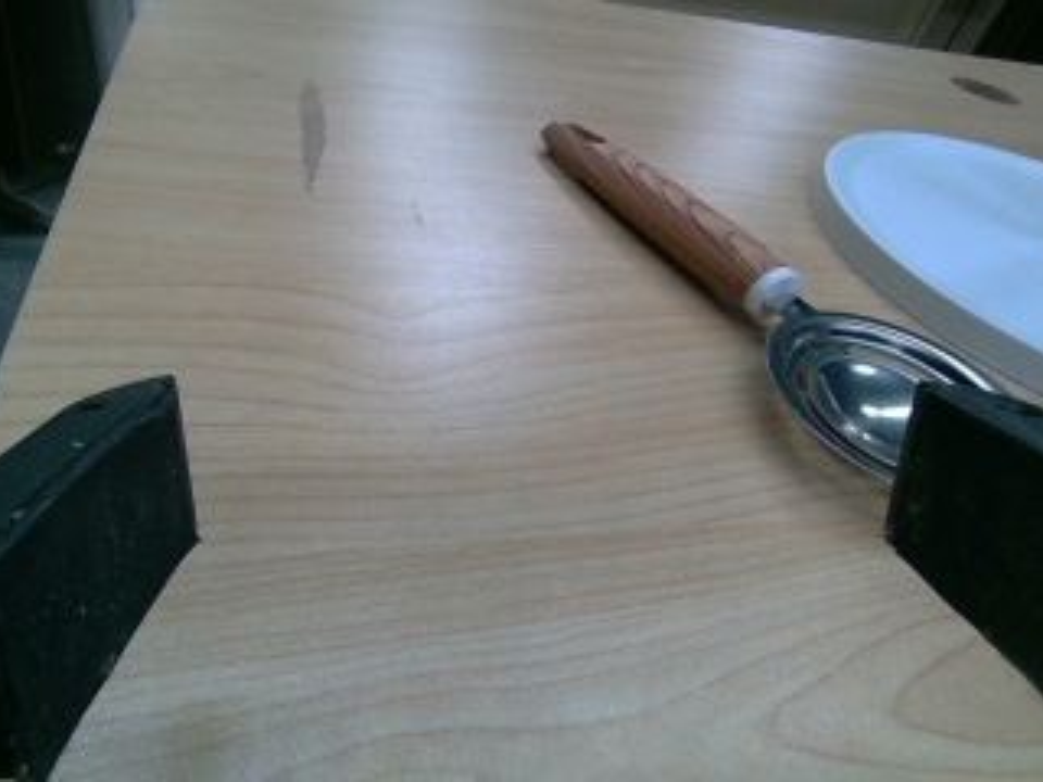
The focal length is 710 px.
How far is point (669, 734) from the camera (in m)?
0.123
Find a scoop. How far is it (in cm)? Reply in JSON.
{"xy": [852, 366], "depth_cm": 19.3}
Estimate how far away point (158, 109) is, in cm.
25.5
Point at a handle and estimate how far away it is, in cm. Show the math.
Location: (741, 272)
Edges: (649, 237), (687, 192)
Span in pixels = √((687 − 649)² + (237 − 192)²) = 59 px
Physical span ≈ 1.9 cm
Distance from the camera = focal length × physical span ÷ span in pixels = 710 × 1.9 ÷ 59 = 22.9 cm
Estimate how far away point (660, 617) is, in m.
0.140
